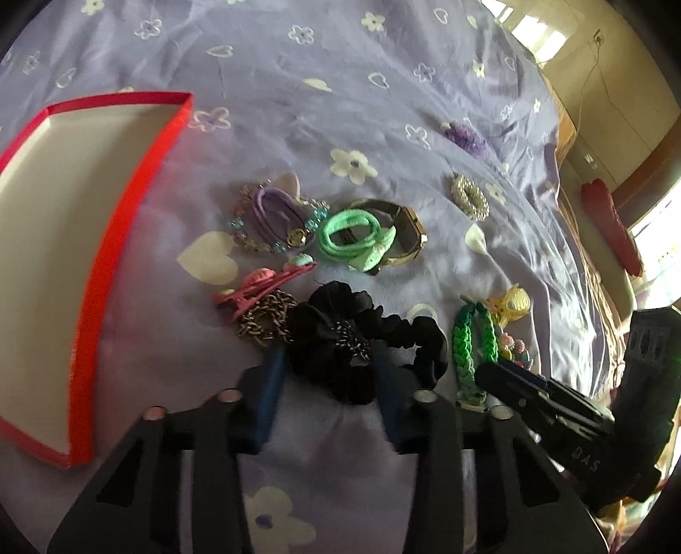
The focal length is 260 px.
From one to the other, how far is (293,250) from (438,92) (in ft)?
1.620

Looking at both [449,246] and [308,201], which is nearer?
[308,201]

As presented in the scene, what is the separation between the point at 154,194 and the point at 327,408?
175mm

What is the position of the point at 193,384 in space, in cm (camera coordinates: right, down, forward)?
(-6.4, 4.9, 10.6)

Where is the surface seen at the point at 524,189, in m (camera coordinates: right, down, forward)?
(0.504, -0.233, 0.507)

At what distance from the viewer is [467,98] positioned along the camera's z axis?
40.2 centimetres

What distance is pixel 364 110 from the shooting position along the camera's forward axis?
267 mm

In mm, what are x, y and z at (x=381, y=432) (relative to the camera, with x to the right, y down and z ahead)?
(28, 79, 118)

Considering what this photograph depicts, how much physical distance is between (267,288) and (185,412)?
7.6cm

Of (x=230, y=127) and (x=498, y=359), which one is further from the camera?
(x=230, y=127)

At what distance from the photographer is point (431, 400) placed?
7.4 cm

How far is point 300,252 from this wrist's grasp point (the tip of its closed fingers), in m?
0.059

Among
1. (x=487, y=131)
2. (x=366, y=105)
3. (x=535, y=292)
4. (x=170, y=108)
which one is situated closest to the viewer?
(x=170, y=108)

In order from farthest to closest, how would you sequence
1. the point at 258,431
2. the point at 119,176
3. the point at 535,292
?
1. the point at 535,292
2. the point at 119,176
3. the point at 258,431

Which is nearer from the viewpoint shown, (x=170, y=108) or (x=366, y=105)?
(x=170, y=108)

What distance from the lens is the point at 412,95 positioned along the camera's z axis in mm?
350

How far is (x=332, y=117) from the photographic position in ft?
0.782

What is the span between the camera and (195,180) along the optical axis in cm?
16.2

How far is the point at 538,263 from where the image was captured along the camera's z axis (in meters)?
0.290

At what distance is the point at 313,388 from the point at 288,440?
1.16 inches

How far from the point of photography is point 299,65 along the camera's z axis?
0.266 metres

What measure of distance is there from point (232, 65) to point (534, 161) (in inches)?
29.27

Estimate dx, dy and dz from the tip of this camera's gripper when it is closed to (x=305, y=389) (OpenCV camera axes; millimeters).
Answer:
(-11, 18, -10)

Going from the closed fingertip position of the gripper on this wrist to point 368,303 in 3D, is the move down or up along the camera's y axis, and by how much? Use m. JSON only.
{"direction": "up", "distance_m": 0.022}

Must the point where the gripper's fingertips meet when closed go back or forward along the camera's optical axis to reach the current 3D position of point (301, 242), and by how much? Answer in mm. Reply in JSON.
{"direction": "forward", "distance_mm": 20}

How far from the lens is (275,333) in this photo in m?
0.131

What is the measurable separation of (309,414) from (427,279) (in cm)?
12.8
